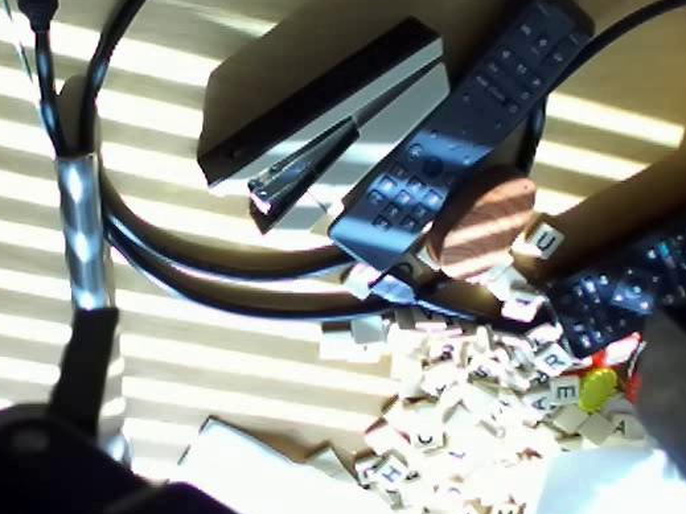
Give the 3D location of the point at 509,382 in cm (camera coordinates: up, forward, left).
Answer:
(-8.0, 64.3, -10.3)

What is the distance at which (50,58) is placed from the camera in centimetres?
47.8

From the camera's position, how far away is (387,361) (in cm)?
61.7

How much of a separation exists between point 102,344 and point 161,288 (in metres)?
0.42

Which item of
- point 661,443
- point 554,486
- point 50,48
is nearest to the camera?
point 661,443

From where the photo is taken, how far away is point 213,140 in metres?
0.53

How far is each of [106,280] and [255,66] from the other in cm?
14.3

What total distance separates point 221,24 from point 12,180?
140mm

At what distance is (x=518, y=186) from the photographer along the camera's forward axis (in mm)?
552

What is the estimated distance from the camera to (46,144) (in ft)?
1.64

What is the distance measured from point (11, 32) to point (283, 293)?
21.8cm

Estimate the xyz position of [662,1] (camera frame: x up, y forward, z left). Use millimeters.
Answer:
(141, 558, -173)

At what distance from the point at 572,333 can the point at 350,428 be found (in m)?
0.15

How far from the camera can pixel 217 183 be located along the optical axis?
50.3 centimetres

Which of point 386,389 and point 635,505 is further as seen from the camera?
point 635,505

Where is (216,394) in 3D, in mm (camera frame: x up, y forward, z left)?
(-85, 597, 79)

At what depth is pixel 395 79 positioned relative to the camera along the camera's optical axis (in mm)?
501

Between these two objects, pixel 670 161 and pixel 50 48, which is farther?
pixel 670 161

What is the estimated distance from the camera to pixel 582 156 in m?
0.59

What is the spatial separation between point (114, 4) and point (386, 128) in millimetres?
155

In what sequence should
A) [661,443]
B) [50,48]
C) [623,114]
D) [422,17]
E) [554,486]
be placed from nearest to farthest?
[661,443] → [50,48] → [422,17] → [623,114] → [554,486]

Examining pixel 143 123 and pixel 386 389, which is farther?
pixel 386 389

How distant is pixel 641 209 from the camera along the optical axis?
61.9 centimetres
